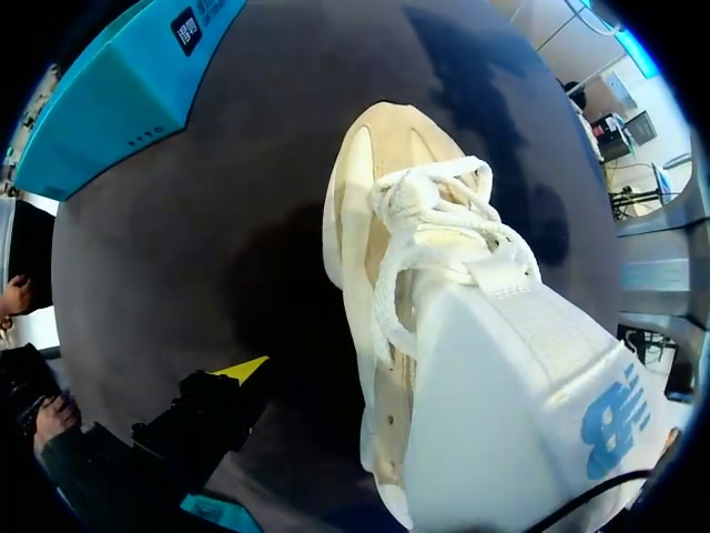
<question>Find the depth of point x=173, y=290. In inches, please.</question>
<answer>5.9</answer>
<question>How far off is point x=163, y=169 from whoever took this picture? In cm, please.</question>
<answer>15.0</answer>
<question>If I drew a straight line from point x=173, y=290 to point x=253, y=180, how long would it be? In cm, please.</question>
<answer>11.1</answer>
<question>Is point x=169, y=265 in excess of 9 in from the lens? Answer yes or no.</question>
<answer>no</answer>
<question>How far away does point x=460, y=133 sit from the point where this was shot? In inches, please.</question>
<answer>7.0</answer>
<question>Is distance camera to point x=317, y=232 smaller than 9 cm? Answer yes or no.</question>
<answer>no</answer>
